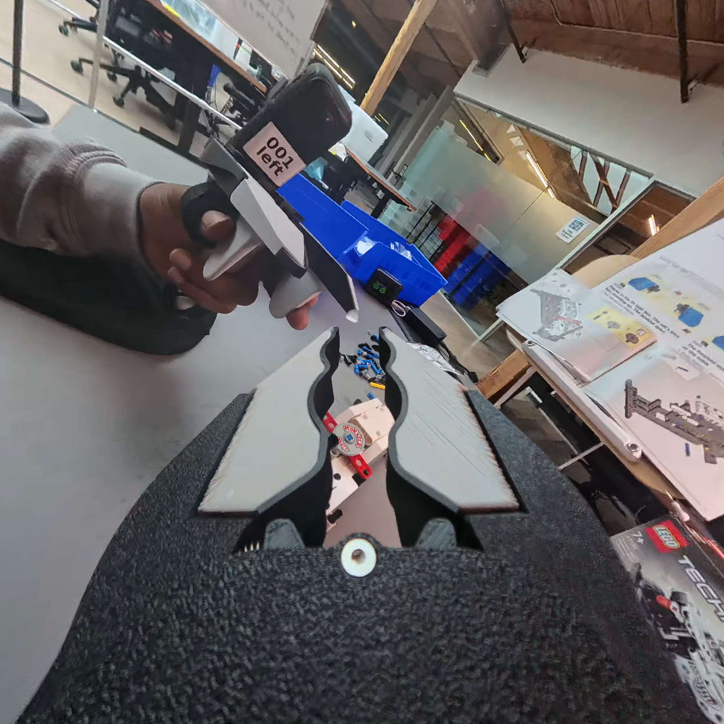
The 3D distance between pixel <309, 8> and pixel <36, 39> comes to 7 ft.
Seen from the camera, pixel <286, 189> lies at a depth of 2 ft.
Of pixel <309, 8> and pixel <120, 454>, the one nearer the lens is pixel <120, 454>.
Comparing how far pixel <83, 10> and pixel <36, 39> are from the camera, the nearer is pixel <36, 39>.
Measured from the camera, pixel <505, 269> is 15 ft away.
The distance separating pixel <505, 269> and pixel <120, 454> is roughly 17 ft.
